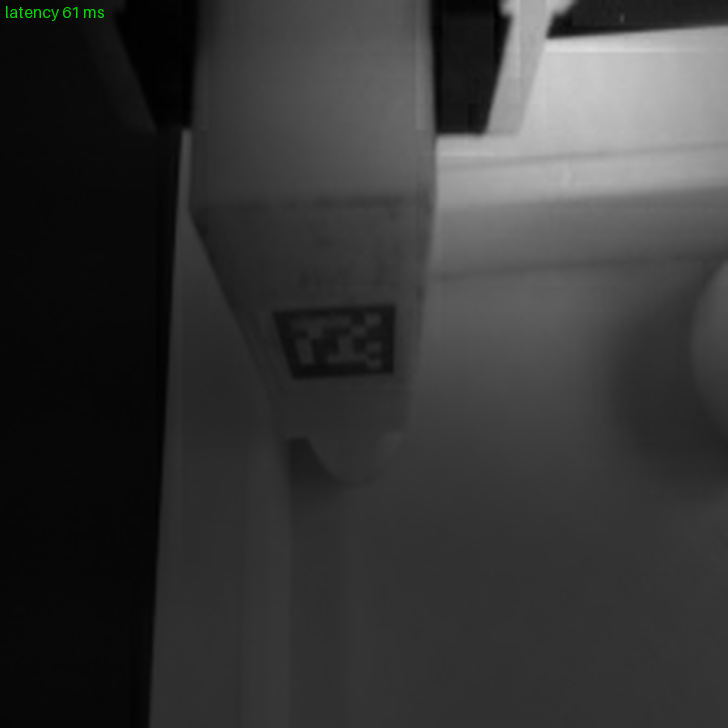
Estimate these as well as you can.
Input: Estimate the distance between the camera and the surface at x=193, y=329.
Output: 133 mm
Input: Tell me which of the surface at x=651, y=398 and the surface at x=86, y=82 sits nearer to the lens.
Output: The surface at x=651, y=398
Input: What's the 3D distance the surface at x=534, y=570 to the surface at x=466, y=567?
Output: 19 mm
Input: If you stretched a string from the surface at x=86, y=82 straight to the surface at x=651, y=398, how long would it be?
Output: 193 mm
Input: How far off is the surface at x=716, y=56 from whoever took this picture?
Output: 138 mm
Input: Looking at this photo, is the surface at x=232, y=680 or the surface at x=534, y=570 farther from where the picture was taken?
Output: The surface at x=534, y=570
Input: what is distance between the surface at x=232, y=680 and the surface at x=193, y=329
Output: 50 mm
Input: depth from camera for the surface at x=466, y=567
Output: 144 mm
